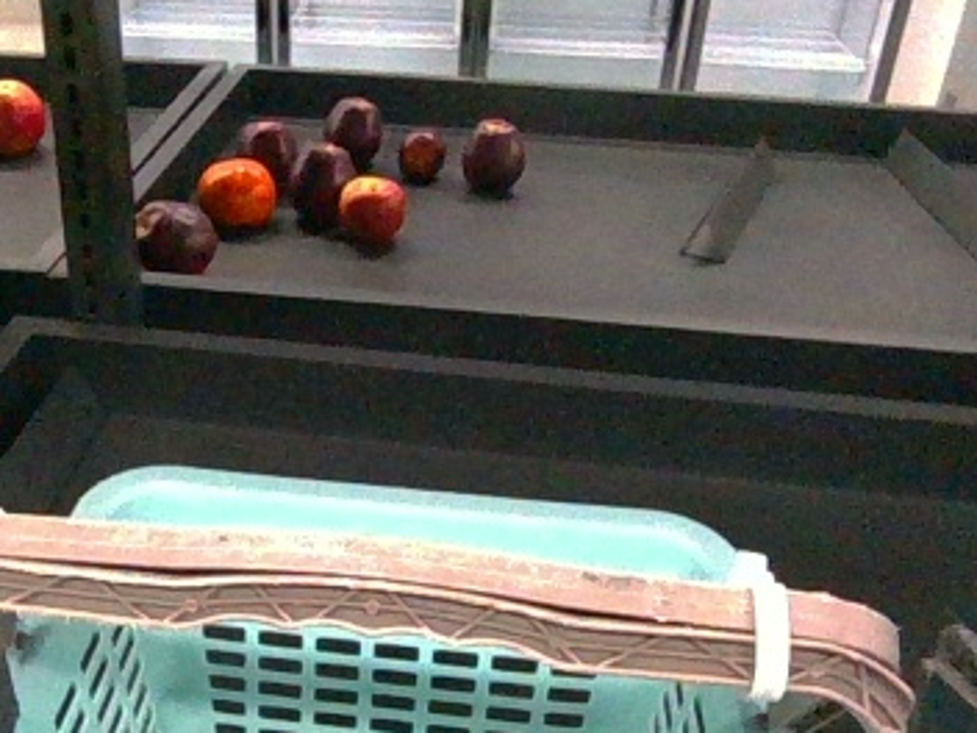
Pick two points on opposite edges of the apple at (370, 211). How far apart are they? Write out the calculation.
Physical span: about 7.5 cm
Edge pixels: (360, 244), (382, 178)
Apparent span = sqrt((382 - 360)^2 + (244 - 178)^2) = 70 px
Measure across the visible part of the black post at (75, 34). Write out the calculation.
Physical span: about 5.5 cm
Edge pixels: (44, 37), (119, 31)
Apparent span = sqrt((119 - 44)^2 + (37 - 31)^2) = 75 px
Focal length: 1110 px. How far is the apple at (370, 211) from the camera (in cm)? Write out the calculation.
Distance from the camera = focal length * physical span / apparent span = 1110 * 7.5 / 70 = 118.9 cm
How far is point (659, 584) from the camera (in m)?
0.273
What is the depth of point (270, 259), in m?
1.199
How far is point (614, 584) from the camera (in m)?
0.273
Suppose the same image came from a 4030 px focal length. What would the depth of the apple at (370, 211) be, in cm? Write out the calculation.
Distance from the camera = focal length * physical span / apparent span = 4030 * 7.5 / 70 = 431.8 cm
